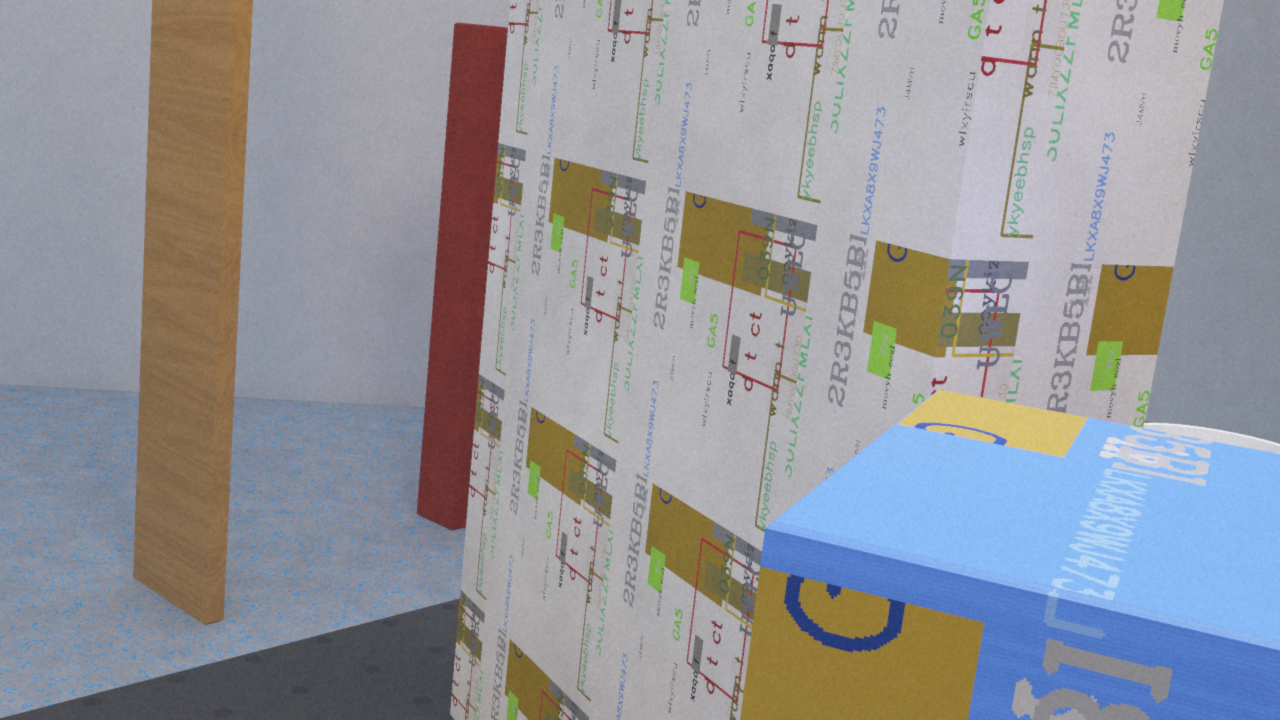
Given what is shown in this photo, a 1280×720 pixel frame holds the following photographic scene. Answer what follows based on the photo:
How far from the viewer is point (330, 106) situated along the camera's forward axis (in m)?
3.50

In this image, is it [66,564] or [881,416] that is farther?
[66,564]

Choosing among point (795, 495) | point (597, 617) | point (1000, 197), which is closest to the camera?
point (1000, 197)

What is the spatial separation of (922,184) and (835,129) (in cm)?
2.9

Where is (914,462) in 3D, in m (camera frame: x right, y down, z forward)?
(0.038, 0.014, 0.193)

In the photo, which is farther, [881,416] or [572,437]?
[572,437]

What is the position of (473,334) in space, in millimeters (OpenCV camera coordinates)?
(-324, -50, 2730)

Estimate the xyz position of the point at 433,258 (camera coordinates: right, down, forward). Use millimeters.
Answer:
(-535, -263, 3639)

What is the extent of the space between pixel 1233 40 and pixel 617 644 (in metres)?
4.06

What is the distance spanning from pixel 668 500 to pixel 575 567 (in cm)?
5.4

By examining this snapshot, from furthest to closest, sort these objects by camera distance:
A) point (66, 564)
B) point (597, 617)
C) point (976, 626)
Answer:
point (66, 564) > point (597, 617) > point (976, 626)

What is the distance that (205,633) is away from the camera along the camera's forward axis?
7.286 ft

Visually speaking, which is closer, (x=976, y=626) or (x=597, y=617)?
(x=976, y=626)

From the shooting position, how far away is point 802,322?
285 millimetres

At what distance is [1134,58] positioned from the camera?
257 mm

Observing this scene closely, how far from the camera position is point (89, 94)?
3393 millimetres

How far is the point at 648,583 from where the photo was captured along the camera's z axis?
341 millimetres

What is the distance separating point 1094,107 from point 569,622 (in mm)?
198

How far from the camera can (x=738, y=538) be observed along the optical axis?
307mm

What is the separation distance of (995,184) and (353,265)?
3457mm

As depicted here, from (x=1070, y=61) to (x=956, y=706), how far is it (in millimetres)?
138

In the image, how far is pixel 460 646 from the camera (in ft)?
1.47

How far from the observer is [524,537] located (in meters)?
0.40
